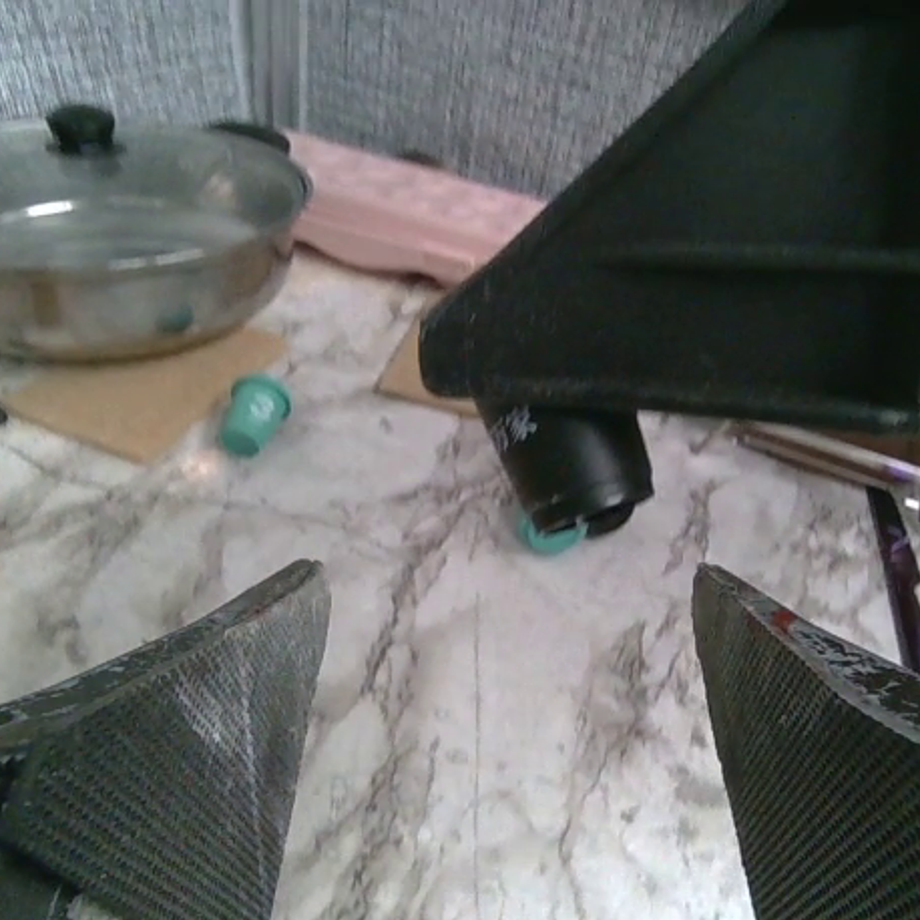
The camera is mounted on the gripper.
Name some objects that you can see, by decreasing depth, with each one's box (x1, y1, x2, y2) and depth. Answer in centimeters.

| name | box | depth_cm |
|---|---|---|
| metal rod | [243, 0, 305, 129] | 72.0 |
| pink tray | [289, 133, 544, 287] | 60.7 |
| teal cup | [219, 374, 291, 458] | 44.6 |
| black cup | [478, 402, 653, 536] | 14.2 |

